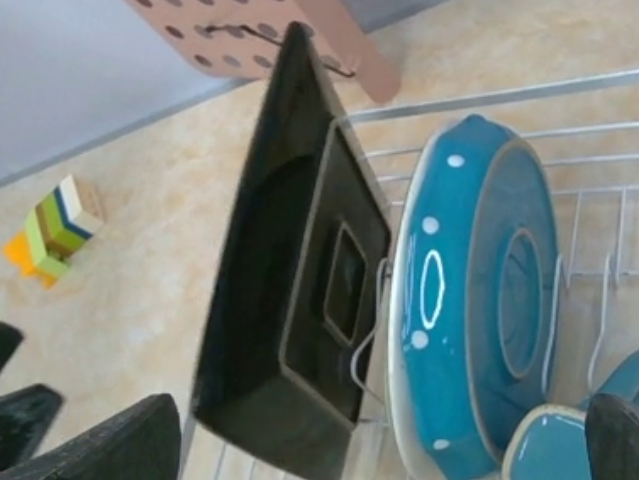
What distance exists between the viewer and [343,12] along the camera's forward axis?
60.1 centimetres

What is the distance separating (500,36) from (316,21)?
0.509 feet

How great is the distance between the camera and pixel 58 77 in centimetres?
84.4

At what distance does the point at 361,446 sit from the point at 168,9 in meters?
0.448

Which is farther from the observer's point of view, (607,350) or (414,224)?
(607,350)

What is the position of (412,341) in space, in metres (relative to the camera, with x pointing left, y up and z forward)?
(-0.040, -0.043, 0.308)

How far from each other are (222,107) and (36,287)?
0.282 metres

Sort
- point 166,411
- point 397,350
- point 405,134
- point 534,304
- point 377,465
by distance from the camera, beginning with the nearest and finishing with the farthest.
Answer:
1. point 166,411
2. point 397,350
3. point 534,304
4. point 377,465
5. point 405,134

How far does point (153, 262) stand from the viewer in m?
0.736

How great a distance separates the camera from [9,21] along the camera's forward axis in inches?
30.77

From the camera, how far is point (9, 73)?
0.841 metres

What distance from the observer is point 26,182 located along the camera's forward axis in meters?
0.943

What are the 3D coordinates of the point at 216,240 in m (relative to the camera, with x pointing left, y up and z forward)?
(0.094, -0.002, 0.702)

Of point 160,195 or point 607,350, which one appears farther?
point 160,195

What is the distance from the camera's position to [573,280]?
1.589 feet

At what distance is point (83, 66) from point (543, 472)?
0.685m

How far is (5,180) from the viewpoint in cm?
98.4

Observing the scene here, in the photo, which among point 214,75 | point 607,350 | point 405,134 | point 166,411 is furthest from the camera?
point 214,75

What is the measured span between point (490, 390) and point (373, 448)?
0.203 meters

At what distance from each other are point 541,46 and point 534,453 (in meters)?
0.381

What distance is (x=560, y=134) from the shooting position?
0.546 m

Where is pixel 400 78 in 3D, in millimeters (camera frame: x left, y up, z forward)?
(-75, 142, 664)

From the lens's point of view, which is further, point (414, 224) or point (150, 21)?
point (150, 21)
